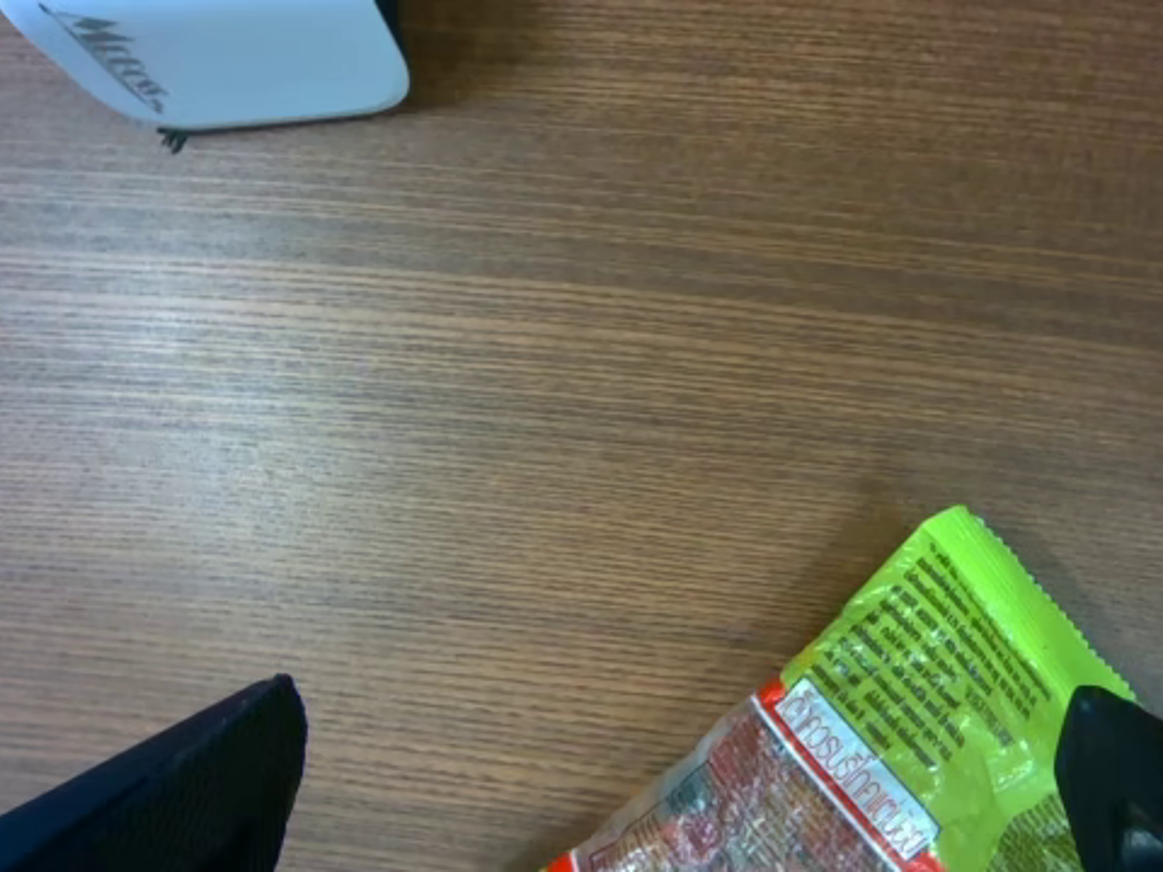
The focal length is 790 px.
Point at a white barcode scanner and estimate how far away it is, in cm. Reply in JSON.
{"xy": [199, 64], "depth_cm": 20.9}
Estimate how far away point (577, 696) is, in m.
0.226
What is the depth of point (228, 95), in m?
0.223
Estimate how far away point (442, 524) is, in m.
0.229
